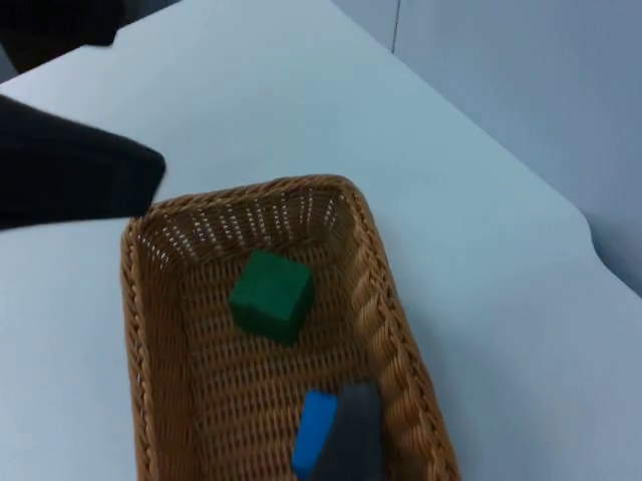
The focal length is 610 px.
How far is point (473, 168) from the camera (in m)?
0.59
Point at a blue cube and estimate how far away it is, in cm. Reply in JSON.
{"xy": [319, 406], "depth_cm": 40.7}
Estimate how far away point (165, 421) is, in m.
0.42
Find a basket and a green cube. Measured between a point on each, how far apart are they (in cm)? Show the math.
Basket: pixel (219, 391), depth: about 46.8 cm
Green cube: pixel (273, 295), depth: about 45.0 cm
Difference in the image plane: about 8.6 cm
Depth difference = 46.8 - 45.0 = 1.8 cm
Distance = sqrt(difference in the image plane^2 + depth difference^2) = sqrt(8.6^2 + 1.8^2) = 8.8 cm
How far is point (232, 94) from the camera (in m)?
0.63
